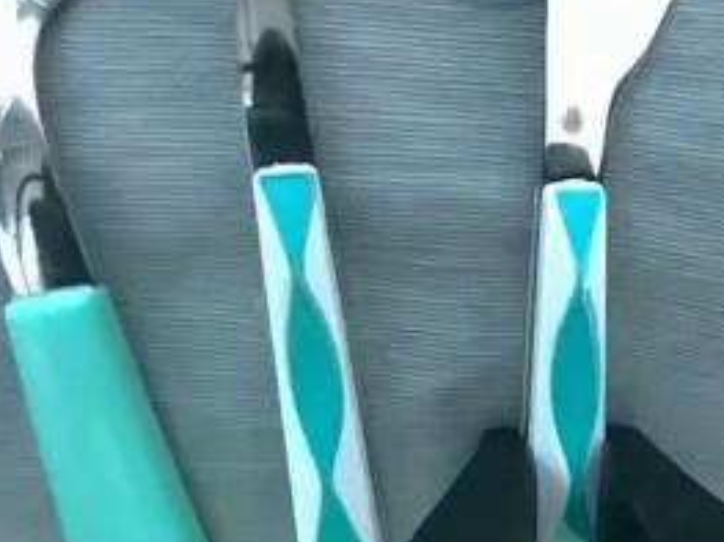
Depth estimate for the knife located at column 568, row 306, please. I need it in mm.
Roughly 95 millimetres.
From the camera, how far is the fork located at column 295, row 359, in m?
About 0.101 metres from the camera.
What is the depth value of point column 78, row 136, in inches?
About 4.2 inches from the camera.
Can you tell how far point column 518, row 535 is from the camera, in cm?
The camera is 7.5 centimetres from point column 518, row 535.
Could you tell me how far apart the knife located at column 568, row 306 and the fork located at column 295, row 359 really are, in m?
They're about 0.031 metres apart.
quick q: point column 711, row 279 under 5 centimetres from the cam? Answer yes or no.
no
